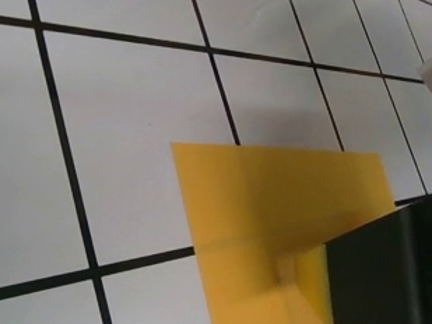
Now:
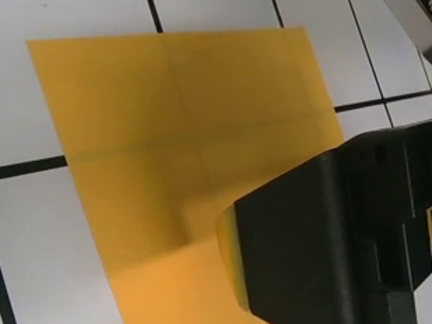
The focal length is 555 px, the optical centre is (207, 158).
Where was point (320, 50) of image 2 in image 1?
[370, 152]
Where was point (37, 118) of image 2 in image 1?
[145, 219]
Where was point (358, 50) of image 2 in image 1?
[403, 150]
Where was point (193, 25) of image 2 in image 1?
[264, 135]
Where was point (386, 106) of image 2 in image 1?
hidden
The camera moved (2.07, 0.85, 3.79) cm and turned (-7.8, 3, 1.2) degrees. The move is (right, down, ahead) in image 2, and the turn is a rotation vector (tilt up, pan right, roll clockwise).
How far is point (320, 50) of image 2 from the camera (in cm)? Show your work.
Same point in image 1: (370, 152)
Lens distortion: small
With the camera's turn undone = (370, 152) rotated by (7.8, -3, -1.2) degrees = (340, 73)
Disparity in y = 73 - 50 = 23 px
Pixels from centre = 73 - 158 = -85 px
Depth = (focal length × move down - pixels from centre × move ahead) / disparity = (555 × 0.85 - (-85) × 3.79) / 23 = (471.75 - (-322.15)) / 23 = 793.9 / 23 = 34.5 cm
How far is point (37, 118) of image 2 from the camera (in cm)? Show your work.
Same point in image 1: (145, 219)
Lens distortion: small
With the camera's turn undone = (145, 219) rotated by (7.8, -3, -1.2) degrees = (116, 145)
Disparity in x = 116 - 37 = 79 px
Pixels from centre = 116 - 207 = -91 px
Depth = (focal length × move right - pixels from centre × move ahead) / disparity = (555 × 2.07 - (-91) × 3.79) / 79 = (1148.85 - (-344.89)) / 79 = 1493.74 / 79 = 18.9 cm
